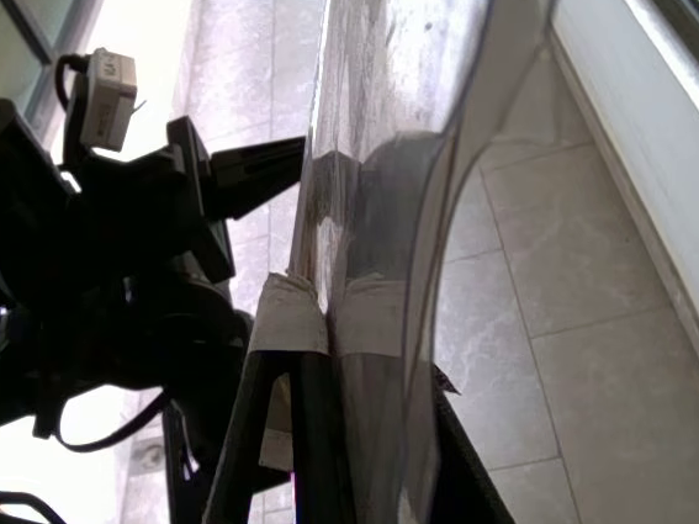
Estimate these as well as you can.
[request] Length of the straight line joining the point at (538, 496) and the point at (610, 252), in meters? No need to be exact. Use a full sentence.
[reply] The distance from the point at (538, 496) to the point at (610, 252) is 0.6 metres.
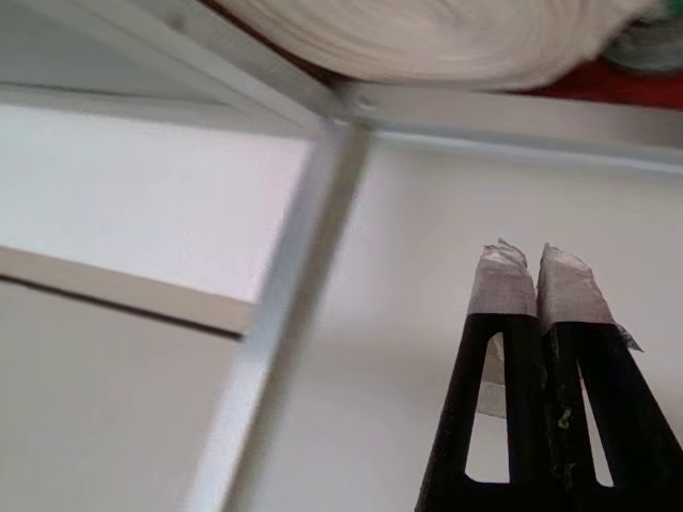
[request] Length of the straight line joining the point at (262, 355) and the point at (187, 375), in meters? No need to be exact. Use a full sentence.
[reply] The distance from the point at (262, 355) to the point at (187, 375) is 0.2 metres.
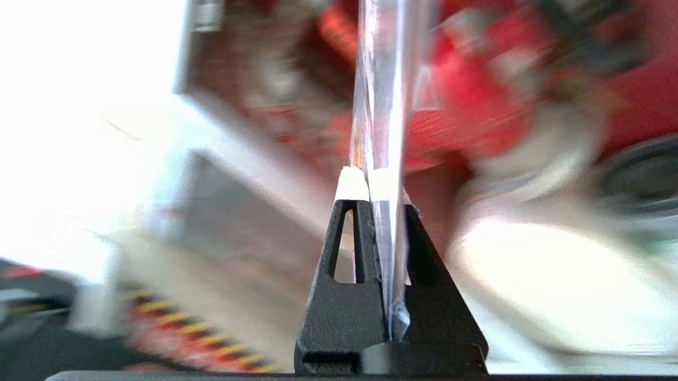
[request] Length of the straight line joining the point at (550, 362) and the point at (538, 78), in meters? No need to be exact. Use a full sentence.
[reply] The distance from the point at (550, 362) to the point at (538, 78) is 0.4 metres.
